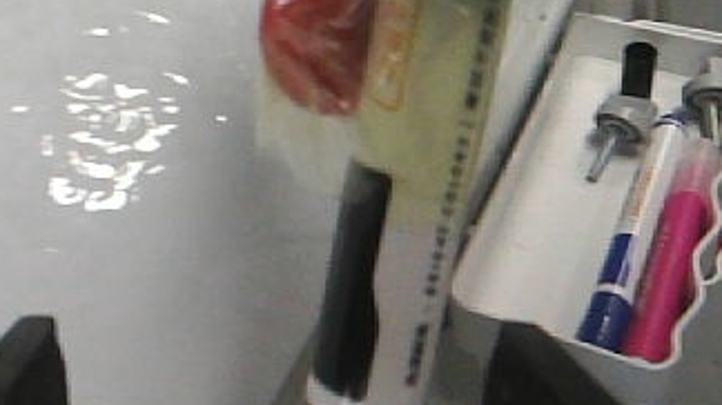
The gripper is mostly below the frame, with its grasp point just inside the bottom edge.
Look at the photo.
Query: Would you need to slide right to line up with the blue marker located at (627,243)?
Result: Yes
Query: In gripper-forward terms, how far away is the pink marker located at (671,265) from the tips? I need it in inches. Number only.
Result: 11.1
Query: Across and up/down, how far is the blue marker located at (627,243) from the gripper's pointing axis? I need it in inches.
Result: right 5.8, then down 5.7
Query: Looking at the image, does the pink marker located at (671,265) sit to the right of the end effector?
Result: Yes
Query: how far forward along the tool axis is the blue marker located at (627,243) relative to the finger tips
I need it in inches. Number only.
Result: 11.7
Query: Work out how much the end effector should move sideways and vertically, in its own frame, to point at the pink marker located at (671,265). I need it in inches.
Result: right 6.3, then down 5.8
